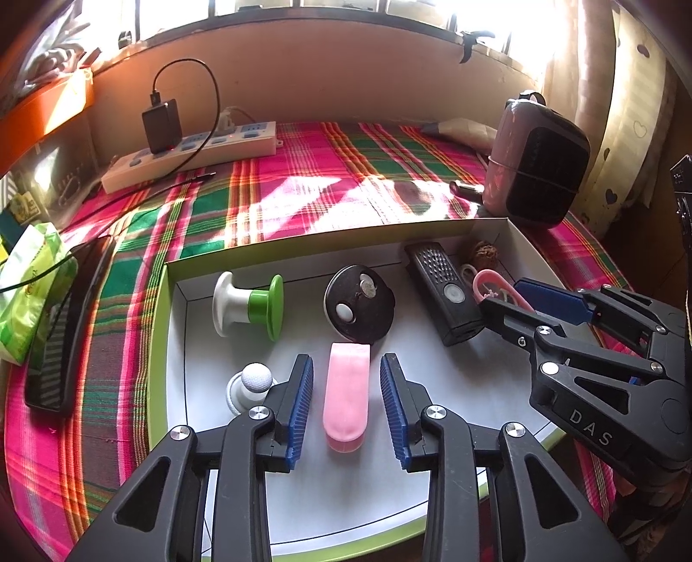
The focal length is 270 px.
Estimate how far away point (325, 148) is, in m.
0.31
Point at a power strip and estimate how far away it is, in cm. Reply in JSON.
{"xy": [248, 141], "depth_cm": 26.1}
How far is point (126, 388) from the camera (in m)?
0.11
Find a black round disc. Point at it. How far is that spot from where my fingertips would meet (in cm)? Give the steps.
Where the fingertips would meet: pixel (345, 363), depth ~ 13.1 cm
Black round disc: pixel (371, 305), depth ~ 13.9 cm
Forward = object depth - fingertip depth = 13.9 - 13.1 = 0.8 cm
Right of the fingertips ~ 1.3 cm
Down from the fingertips ~ -2.9 cm
Straight-line distance = sqrt(forward**2 + right**2 + down**2) = sqrt(0.8**2 + 1.3**2 + (-2.9)**2) = 3.3 cm
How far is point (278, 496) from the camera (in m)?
0.09
